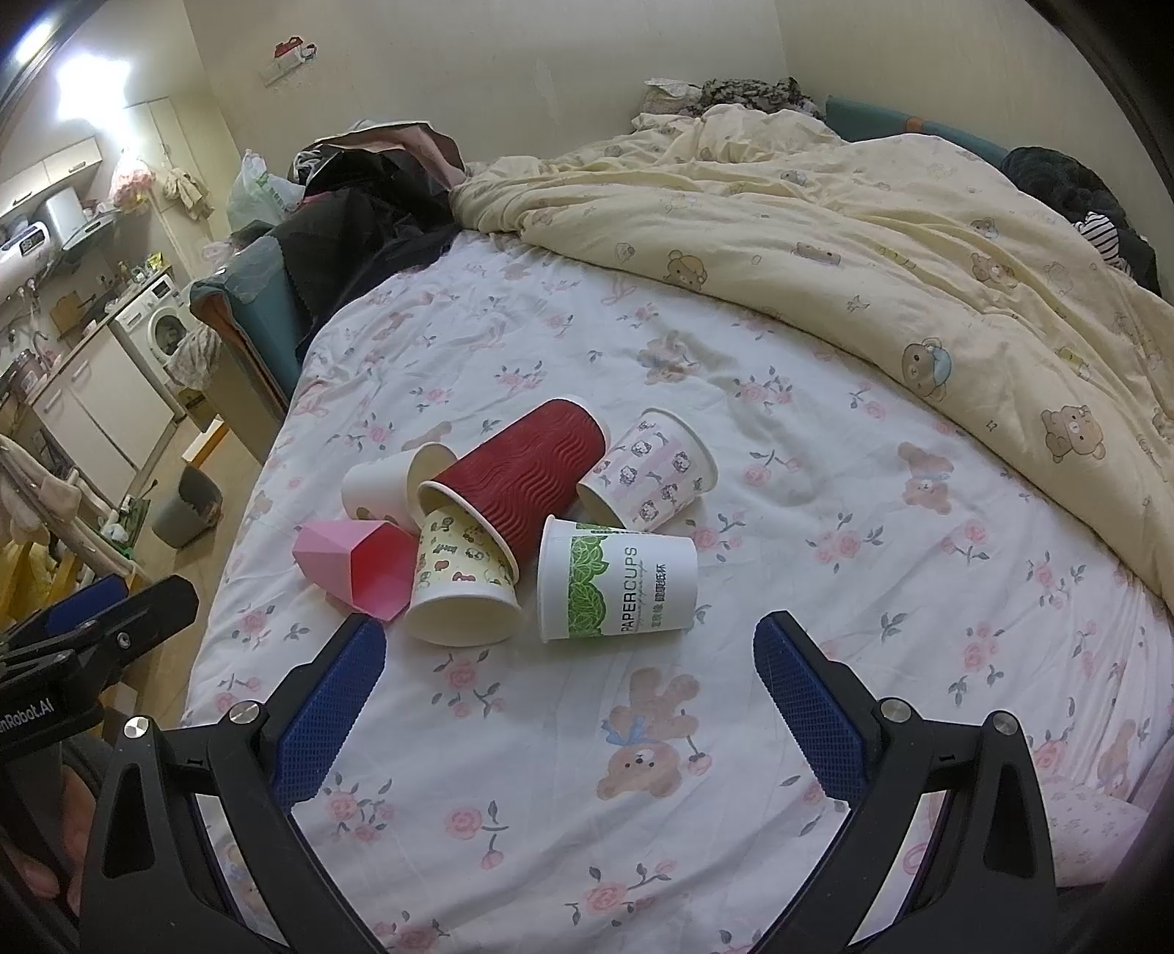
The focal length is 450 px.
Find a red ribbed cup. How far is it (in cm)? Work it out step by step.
Location: (519, 478)
Edge pixels: (482, 444), (567, 508)
Apparent size = √((567 − 482)² + (508 − 444)²) = 106 px
Real size ≈ 7.1 cm
Depth = focal length × real size / apparent size = 450 × 7.1 / 106 = 30.1 cm
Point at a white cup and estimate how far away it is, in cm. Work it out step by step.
Location: (658, 468)
Edge pixels: (613, 447), (681, 509)
Apparent size = √((681 − 613)² + (509 − 447)²) = 92 px
Real size ≈ 5.8 cm
Depth = focal length × real size / apparent size = 450 × 5.8 / 92 = 28.4 cm
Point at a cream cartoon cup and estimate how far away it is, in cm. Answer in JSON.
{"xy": [462, 588], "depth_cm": 23.1}
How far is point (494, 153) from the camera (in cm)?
113.0
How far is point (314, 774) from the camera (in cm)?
6.7
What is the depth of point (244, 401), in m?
0.760
